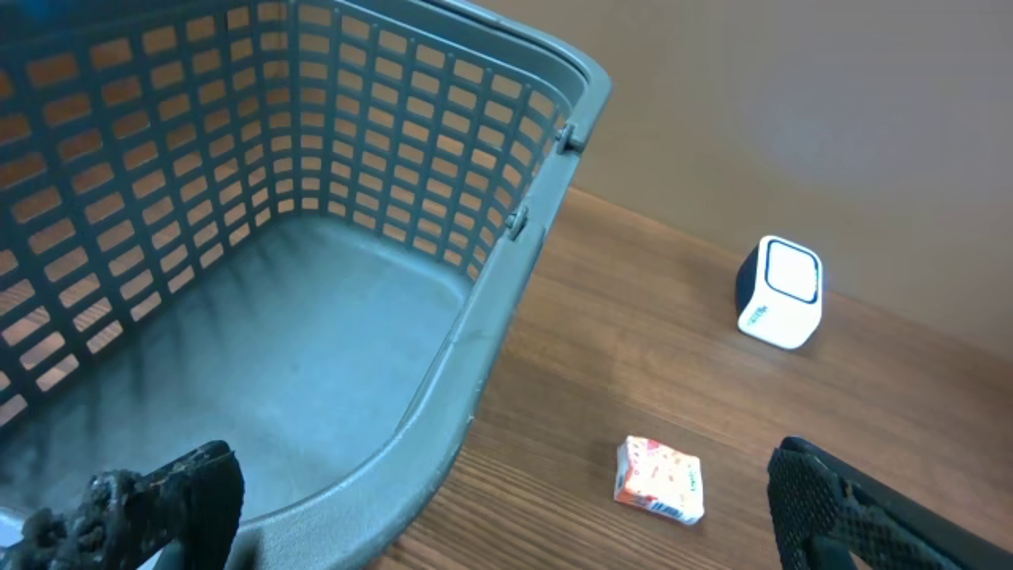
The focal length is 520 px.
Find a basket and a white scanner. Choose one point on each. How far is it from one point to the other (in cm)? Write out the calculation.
Basket: at (317, 285), depth ≈ 49.9 cm
White scanner: at (779, 293), depth ≈ 62.9 cm
Gap across the image ≈ 51.9 cm
Depth gap = 62.9 - 49.9 = 13.0 cm
Distance = √(gap across the image² + depth gap²) = √(51.9² + 13.0²) = 53.5 cm
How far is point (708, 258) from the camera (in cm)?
76.7
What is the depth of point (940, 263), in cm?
72.9
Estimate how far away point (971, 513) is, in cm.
53.7
